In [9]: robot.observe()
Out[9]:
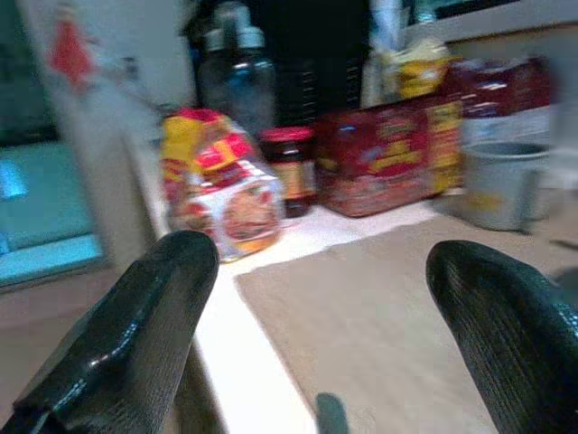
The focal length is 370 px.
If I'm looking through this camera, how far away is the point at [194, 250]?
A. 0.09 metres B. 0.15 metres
A. 0.09 metres

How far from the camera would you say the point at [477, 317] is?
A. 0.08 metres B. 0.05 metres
A. 0.08 metres

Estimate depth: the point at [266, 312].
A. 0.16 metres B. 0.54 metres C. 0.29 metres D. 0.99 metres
C. 0.29 metres

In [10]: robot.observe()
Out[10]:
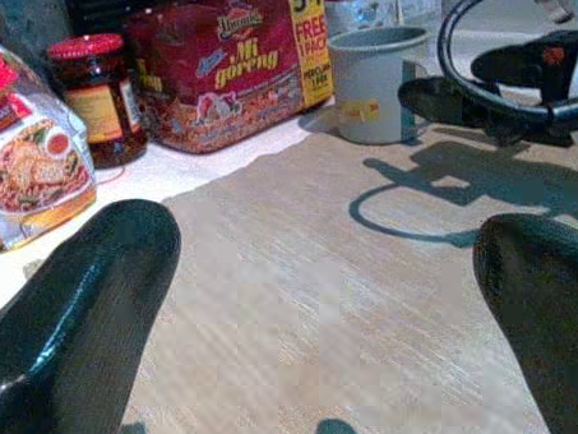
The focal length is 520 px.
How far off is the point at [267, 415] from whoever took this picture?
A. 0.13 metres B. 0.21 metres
B. 0.21 metres

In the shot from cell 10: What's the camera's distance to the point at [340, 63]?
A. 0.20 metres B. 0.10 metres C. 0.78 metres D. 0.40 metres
D. 0.40 metres

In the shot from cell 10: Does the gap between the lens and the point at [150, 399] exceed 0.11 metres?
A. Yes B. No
A. Yes

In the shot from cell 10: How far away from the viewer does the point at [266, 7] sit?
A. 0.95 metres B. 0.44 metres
B. 0.44 metres

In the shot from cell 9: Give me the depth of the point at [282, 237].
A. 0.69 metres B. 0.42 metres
B. 0.42 metres

